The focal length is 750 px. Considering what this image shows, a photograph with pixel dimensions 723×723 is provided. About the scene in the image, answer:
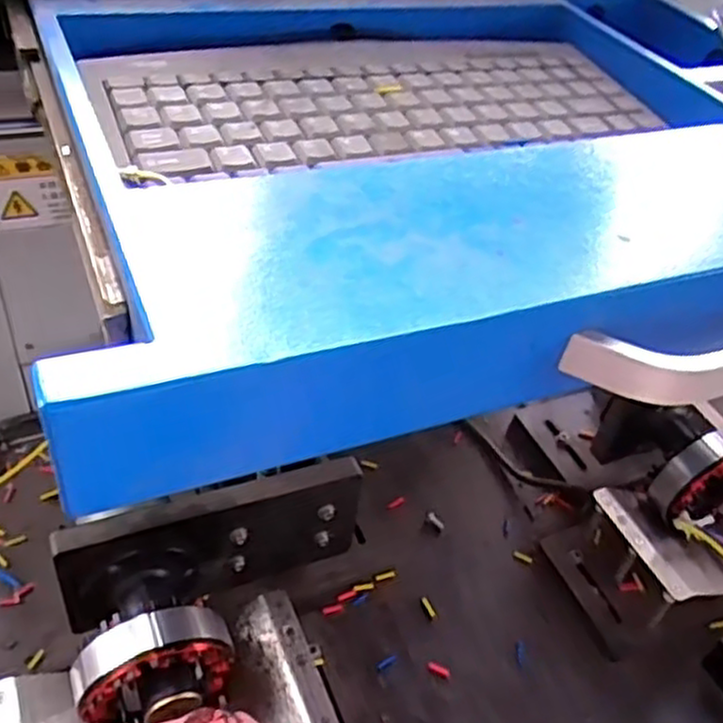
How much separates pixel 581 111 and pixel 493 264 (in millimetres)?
191

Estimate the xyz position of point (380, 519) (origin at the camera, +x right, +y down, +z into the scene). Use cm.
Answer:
(1.6, 12.9, 61.5)

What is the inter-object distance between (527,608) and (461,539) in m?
0.075

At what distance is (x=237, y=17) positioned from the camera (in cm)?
41.8

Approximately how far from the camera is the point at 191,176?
31.3cm

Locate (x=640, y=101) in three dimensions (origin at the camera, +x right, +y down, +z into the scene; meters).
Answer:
(0.161, -0.150, 0.434)

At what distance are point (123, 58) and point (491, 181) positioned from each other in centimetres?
20.1

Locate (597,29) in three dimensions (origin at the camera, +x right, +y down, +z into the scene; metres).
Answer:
(0.148, -0.208, 0.471)

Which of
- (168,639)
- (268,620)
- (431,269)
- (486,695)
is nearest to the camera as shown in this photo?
(431,269)

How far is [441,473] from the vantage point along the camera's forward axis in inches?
26.08

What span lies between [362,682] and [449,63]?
39.9 cm

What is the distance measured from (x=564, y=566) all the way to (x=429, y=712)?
15.9 centimetres

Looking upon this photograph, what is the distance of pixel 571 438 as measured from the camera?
2.217 feet

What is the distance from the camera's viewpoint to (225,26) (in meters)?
0.410

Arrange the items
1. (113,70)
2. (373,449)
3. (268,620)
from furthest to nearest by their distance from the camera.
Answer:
(373,449) → (268,620) → (113,70)

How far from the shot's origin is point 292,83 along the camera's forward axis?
38.0 centimetres

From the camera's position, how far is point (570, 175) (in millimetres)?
314

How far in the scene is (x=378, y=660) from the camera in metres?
0.527

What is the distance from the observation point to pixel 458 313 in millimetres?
265

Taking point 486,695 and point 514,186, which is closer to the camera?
point 514,186

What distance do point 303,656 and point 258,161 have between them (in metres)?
0.298

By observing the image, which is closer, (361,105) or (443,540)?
(361,105)

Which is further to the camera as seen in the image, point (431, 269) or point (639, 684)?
point (639, 684)
